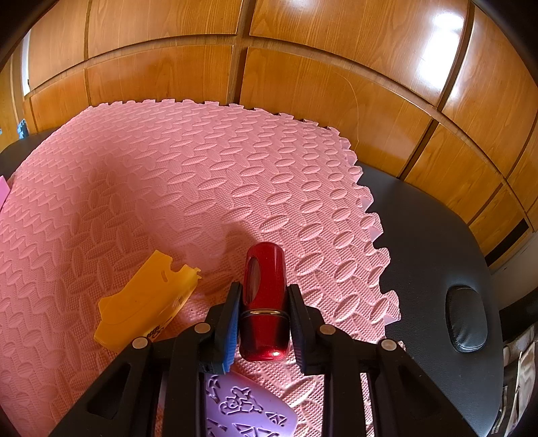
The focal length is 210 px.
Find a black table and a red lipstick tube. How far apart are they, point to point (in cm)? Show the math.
Black table: pixel (430, 235), depth ≈ 22.6 cm
Red lipstick tube: pixel (265, 299), depth ≈ 10.2 cm
Gap in the image plane ≈ 24.0 cm
Depth gap = 22.6 - 10.2 = 12.4 cm
Total distance = √(gap in the image plane² + depth gap²) = √(24.0² + 12.4²) = 27.0 cm
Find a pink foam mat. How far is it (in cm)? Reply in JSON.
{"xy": [202, 188], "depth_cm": 17.6}
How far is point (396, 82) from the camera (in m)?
0.230
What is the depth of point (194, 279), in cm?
10.9
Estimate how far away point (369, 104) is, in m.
0.279
